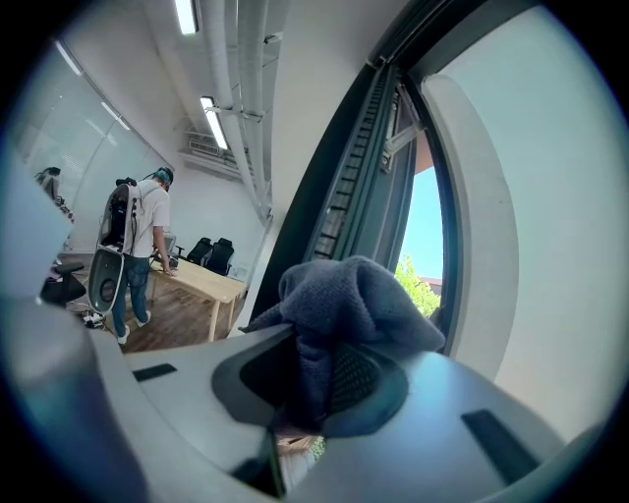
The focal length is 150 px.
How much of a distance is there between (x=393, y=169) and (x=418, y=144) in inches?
4.37

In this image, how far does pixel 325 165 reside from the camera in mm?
148

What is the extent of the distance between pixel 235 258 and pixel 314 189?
3.61 m

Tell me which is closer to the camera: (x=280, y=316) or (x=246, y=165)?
(x=280, y=316)

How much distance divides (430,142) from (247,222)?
3721 mm

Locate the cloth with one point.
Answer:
(346,301)

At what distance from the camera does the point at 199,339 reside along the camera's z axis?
1.38 meters

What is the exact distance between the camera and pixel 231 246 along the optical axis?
125.47 inches

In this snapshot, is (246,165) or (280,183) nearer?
(280,183)

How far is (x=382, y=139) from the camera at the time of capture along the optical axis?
0.14m

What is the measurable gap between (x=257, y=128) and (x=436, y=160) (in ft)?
3.69

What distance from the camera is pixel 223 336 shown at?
1598mm

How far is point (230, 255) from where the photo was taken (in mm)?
3125

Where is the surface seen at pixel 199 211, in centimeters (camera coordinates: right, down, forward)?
(-286.7, -97.7, 301.6)

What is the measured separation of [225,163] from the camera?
9.497ft

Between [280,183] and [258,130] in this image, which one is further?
[280,183]

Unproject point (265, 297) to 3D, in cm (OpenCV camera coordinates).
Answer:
(-4.8, 4.4, 13.5)

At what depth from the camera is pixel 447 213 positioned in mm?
181
